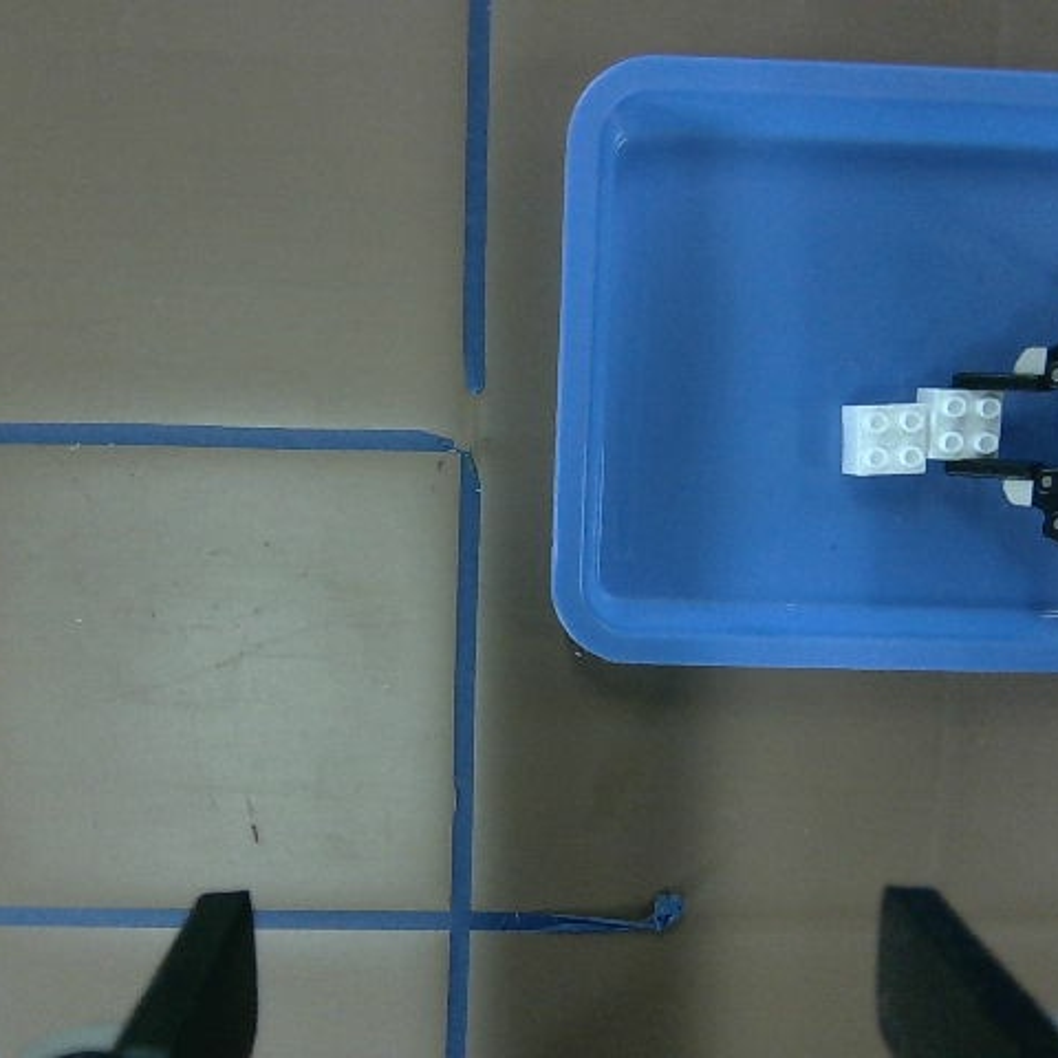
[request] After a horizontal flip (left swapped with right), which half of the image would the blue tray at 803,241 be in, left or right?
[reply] Left.
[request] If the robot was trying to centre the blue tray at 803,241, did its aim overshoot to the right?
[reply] No.
